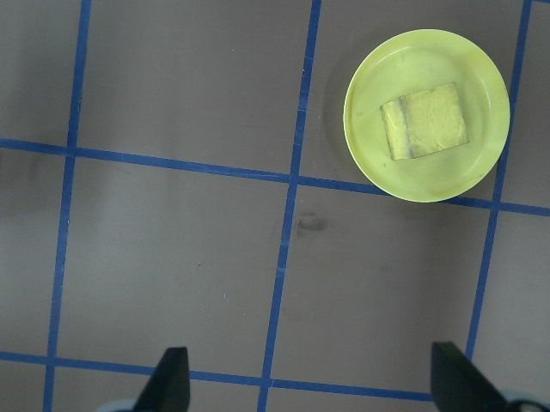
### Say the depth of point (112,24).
0.417 m.

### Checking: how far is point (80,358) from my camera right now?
0.449 m.

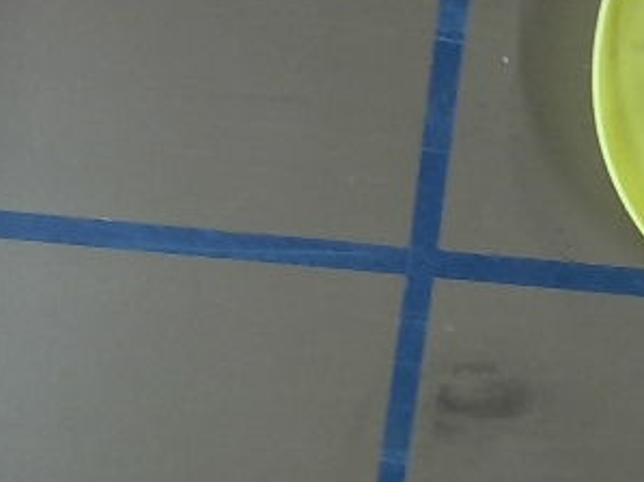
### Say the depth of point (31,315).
0.344 m.

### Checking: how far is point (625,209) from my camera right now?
0.342 m.

